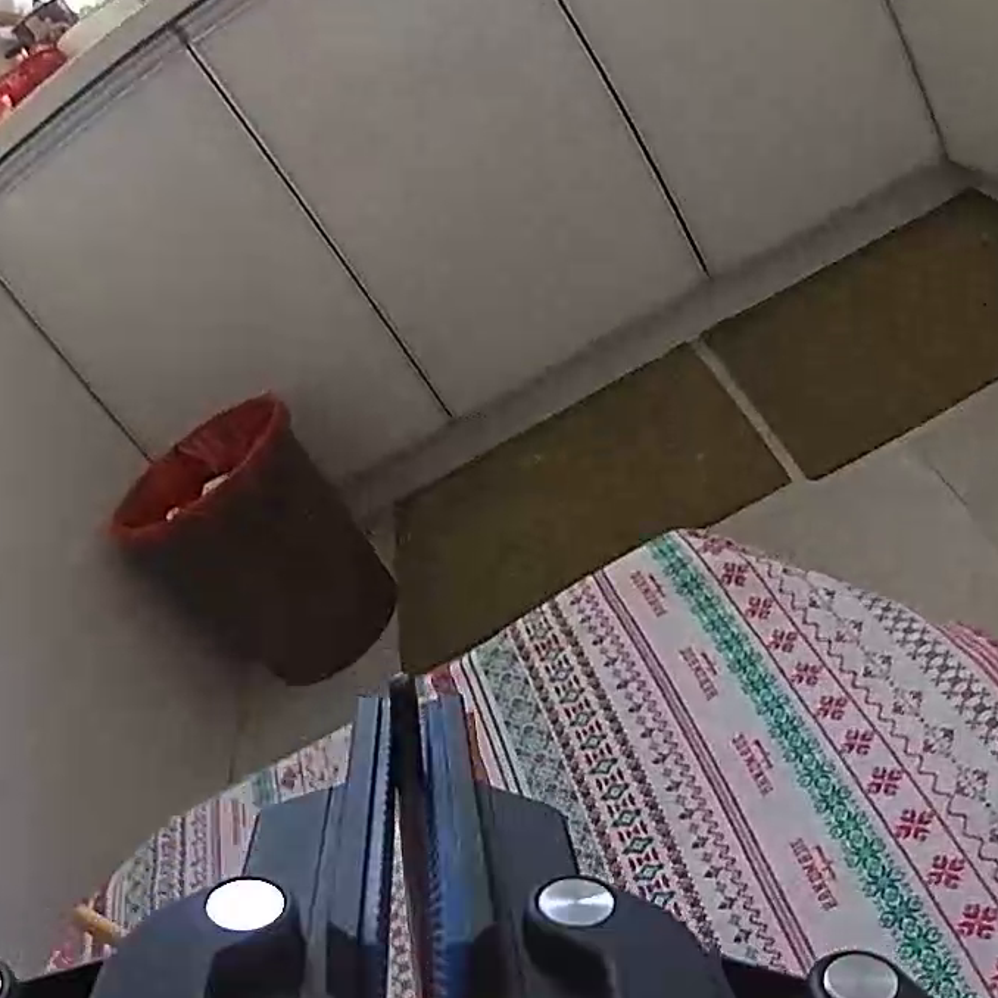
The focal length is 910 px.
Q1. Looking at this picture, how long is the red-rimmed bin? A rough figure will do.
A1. 36 centimeters, roughly.

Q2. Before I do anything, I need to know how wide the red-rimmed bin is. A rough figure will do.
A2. Looks like 23 centimeters.

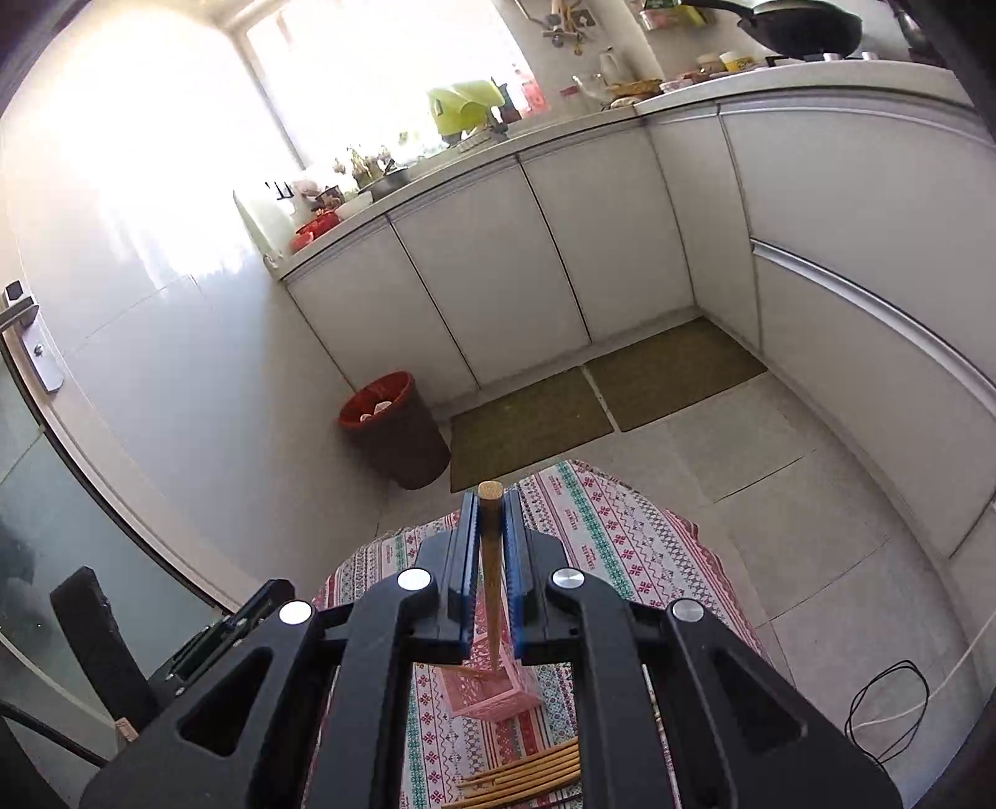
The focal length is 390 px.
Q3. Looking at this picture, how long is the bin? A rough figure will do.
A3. 37 centimeters, roughly.

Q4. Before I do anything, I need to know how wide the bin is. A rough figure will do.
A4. Looks like 23 centimeters.

